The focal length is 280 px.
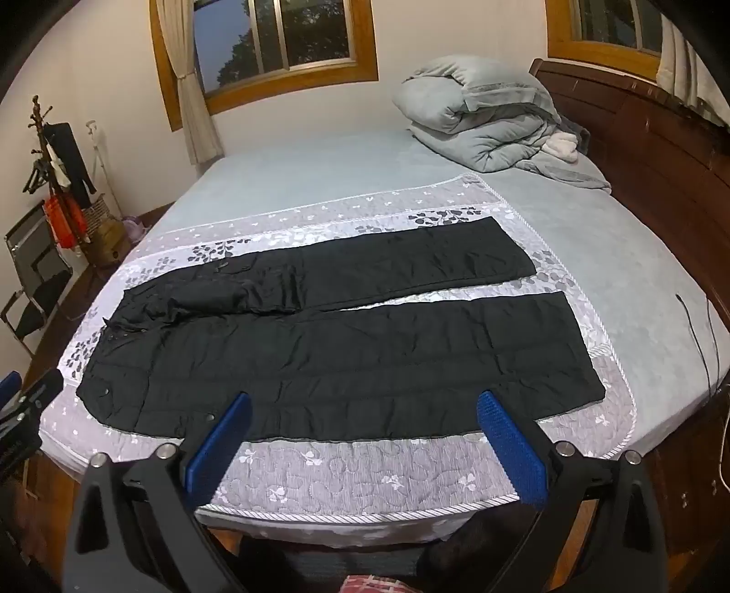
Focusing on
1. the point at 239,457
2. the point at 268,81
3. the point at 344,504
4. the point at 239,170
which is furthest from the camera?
the point at 268,81

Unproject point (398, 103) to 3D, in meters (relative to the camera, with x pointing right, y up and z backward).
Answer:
(0.184, 1.084, -1.164)

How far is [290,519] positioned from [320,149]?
1.445 meters

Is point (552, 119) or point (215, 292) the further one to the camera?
point (552, 119)

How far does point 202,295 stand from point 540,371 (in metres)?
0.615

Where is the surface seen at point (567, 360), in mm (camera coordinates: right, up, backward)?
(318, -78, -348)

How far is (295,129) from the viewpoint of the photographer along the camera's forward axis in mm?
1742

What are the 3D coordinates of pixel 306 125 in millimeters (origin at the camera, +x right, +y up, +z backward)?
(-428, 1386, -1732)

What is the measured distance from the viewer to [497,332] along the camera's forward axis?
16.12 inches

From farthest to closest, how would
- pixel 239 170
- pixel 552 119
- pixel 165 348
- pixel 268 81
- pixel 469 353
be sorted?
pixel 268 81 > pixel 239 170 > pixel 552 119 > pixel 165 348 > pixel 469 353

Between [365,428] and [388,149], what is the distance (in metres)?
1.171

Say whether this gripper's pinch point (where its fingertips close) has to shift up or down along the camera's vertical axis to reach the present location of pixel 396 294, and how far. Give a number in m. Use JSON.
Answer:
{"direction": "up", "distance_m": 0.065}

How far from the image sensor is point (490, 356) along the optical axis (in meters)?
0.386

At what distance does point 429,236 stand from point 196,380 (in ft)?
1.800

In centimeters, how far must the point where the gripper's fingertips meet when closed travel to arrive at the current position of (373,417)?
24.8

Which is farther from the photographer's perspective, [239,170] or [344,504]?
[239,170]

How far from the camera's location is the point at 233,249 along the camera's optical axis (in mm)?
647

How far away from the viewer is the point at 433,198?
71.9 centimetres

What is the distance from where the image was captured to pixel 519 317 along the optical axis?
41.6 cm

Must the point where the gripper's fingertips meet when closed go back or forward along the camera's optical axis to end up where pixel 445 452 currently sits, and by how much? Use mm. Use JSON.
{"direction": "forward", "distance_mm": 181}

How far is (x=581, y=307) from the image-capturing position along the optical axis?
0.390 meters

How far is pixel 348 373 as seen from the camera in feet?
1.319

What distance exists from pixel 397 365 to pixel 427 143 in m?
1.096

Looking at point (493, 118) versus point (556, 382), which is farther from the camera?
point (493, 118)

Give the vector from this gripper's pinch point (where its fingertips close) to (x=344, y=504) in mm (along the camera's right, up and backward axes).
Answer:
(-25, -202, -155)

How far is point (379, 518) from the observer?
0.268 metres

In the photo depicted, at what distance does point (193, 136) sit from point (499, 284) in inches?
86.92
